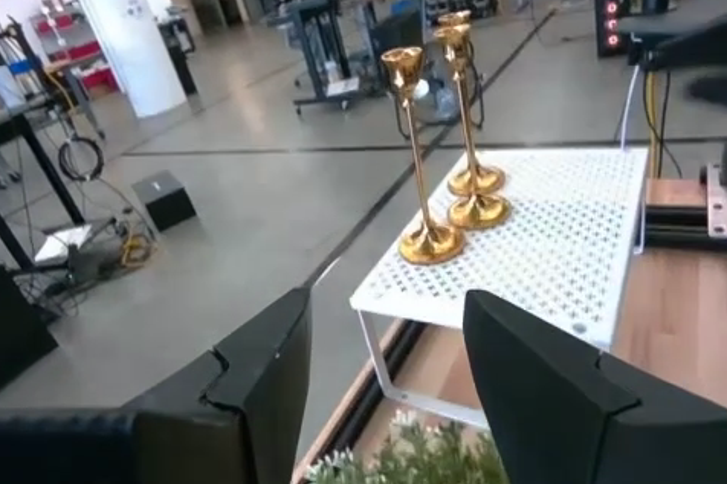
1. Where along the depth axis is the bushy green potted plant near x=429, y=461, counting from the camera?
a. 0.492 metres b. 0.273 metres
b. 0.273 metres
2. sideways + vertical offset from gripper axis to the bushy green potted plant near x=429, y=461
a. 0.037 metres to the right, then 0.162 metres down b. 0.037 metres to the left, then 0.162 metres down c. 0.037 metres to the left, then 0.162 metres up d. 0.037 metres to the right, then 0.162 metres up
a. 0.037 metres to the right, then 0.162 metres down
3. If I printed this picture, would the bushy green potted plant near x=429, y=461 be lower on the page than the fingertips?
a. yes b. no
a. yes
